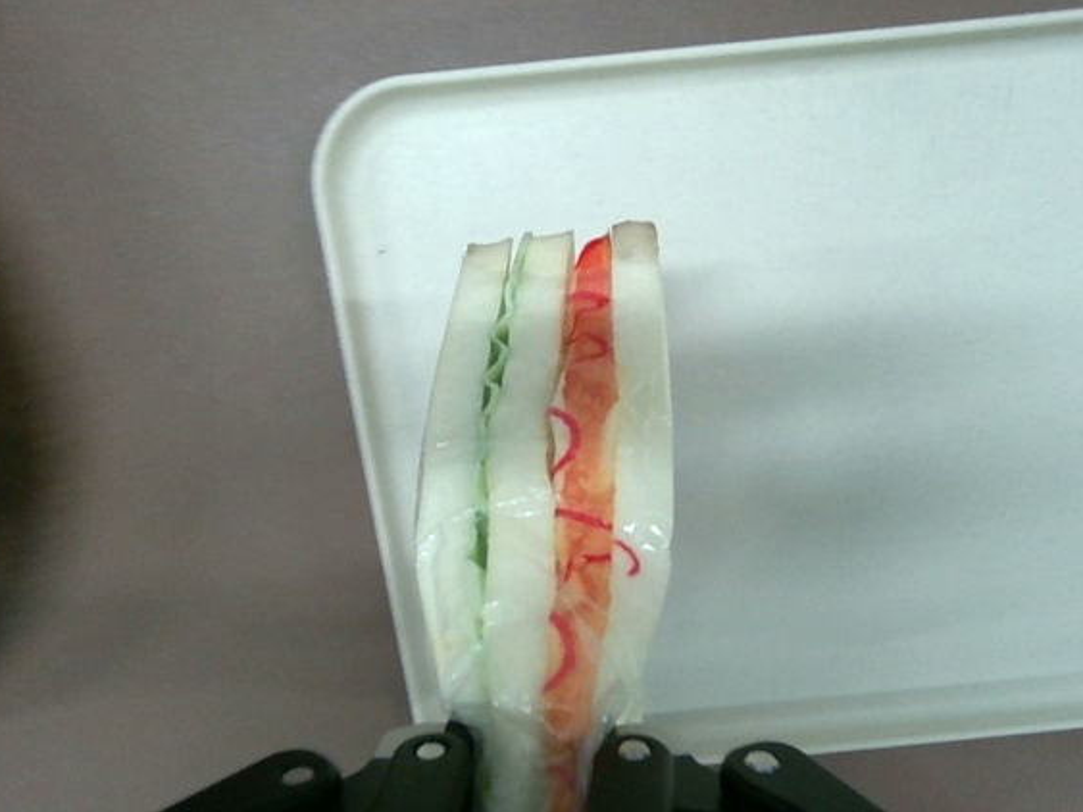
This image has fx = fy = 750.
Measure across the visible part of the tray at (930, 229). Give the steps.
Real size ≈ 27.1 cm
Edges: (754, 42), (824, 748)
Size in pixels = sqrt((824 - 754)^2 + (748 - 42)^2) = 709 px
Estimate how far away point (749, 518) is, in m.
0.288
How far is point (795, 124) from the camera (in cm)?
24.9
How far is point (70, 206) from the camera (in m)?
0.252
